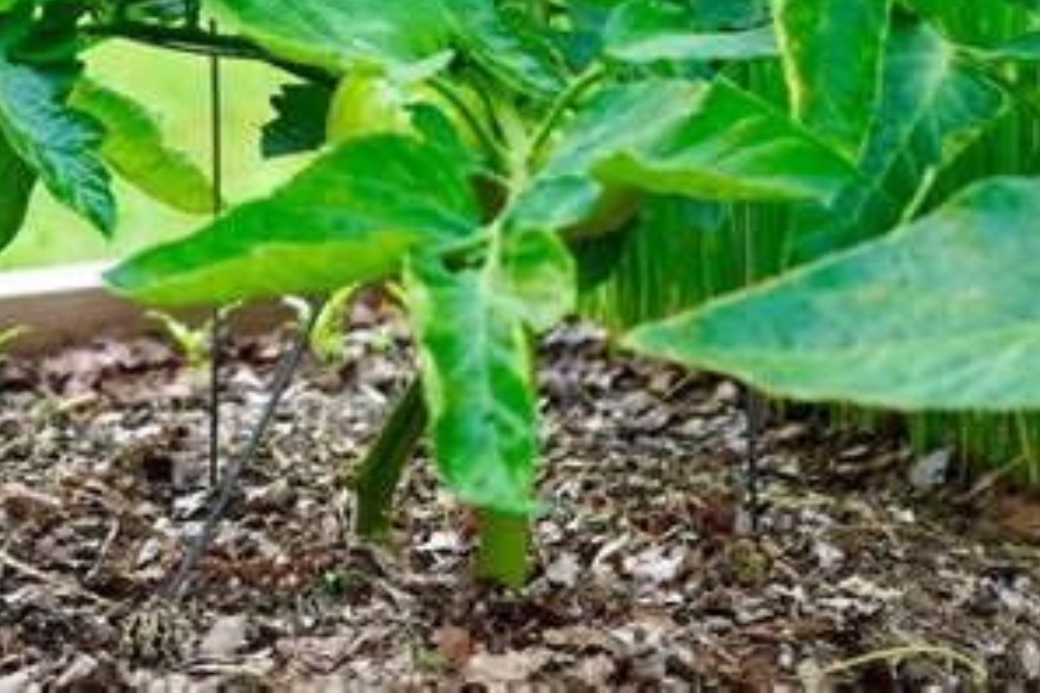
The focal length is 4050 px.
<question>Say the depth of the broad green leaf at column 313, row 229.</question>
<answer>134 centimetres</answer>
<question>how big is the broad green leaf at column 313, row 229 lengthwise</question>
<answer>12 centimetres</answer>
